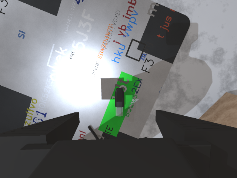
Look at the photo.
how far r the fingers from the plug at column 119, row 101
2.9 in
